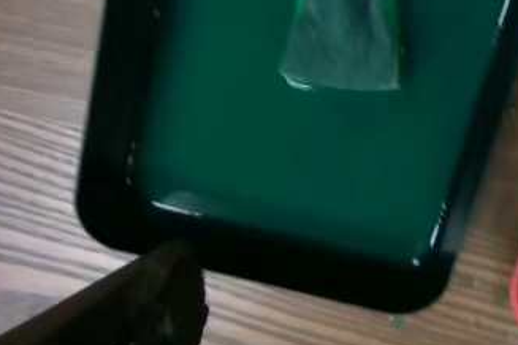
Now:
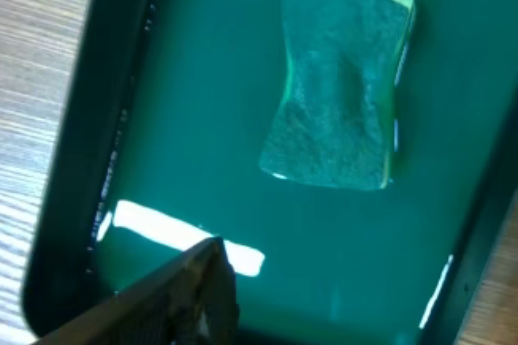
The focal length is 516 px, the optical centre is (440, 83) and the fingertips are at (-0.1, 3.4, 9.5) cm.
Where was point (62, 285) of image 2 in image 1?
[108, 196]
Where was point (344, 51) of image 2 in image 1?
out of view
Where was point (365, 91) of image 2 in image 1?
out of view
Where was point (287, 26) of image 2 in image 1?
out of view
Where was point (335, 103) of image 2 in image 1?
[344, 9]
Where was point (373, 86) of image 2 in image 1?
out of view
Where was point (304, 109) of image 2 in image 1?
[316, 18]
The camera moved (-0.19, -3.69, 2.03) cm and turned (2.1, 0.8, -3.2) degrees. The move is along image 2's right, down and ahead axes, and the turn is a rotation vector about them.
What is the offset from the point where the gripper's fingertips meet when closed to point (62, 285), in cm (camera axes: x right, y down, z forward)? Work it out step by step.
Match in image 1: (108, 196)
Lens distortion: small
With the camera's turn undone = (108, 196) rotated by (-2.1, -0.8, 3.2) degrees = (89, 198)
Disparity in y = 198 - 285 = -87 px
Pixels from centre = 198 - 83 = 115 px
Depth = (focal length × move down - pixels from centre × move ahead) / disparity = (516 × (-3.69) - 115 × 2.03) / (-87) = (-1904.04 - 233.45) / (-87) = -2137.49 / (-87) = 24.6 cm
Right of the camera ≈ -18.3 cm
Down from the camera ≈ 9.7 cm
From the fingertips = (right, down, depth) - fingertips = (-18.3, 9.7, 24.6) - (-0.1, 3.4, 9.5) = (-18.2, 6.3, 15.1) cm
Would the fingertips close on that exact spot? no
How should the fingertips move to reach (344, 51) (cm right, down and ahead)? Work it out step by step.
Match in image 1: out of view, so can't triangulate
Depth ≈ 21.8 cm
Right of the camera = (x - centre x) × depth / focal length = (344 - 440) × 21.8 / 516 = -4.1 cm
Down from the camera = (y - centre y) × depth / focal length = (51 - 83) × 21.8 / 516 = -1.4 cm
From the fingertips = (right, down, depth) - fingertips = (-4.1, -1.4, 21.8) - (-0.1, 3.4, 9.5) = (-4.0, -4.8, 12.3) cm
Would the fingertips close on that exact spot? no
